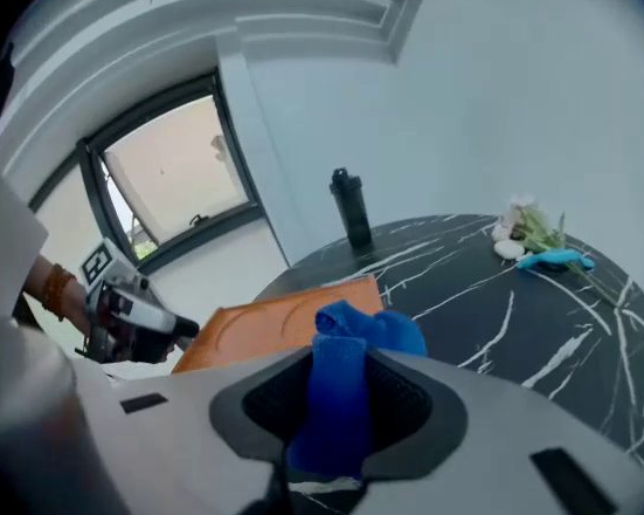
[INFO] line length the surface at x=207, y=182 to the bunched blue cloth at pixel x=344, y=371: 1352 millimeters
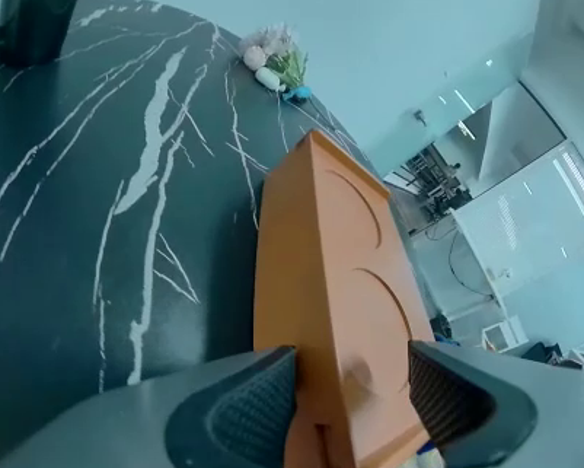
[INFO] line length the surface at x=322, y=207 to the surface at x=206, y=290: 95 millimeters
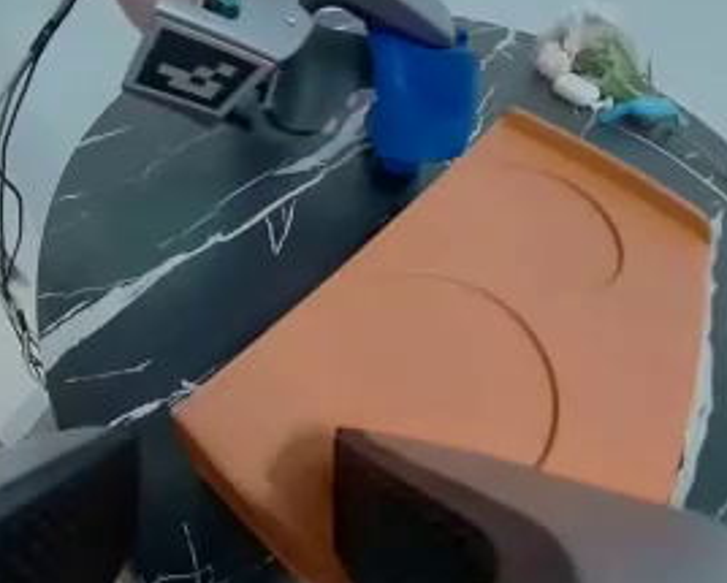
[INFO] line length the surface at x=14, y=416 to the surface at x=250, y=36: 917 millimeters
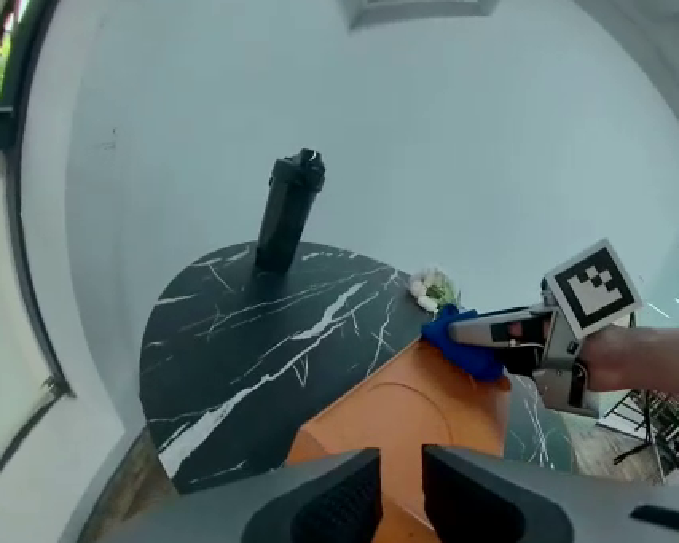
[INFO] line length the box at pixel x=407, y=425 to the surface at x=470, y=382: 124 millimeters
